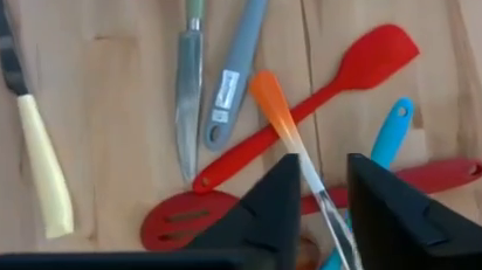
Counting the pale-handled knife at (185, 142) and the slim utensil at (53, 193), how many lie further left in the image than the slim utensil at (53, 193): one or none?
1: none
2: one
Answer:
1
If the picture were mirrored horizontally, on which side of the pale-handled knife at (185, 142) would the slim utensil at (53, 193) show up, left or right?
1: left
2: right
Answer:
2
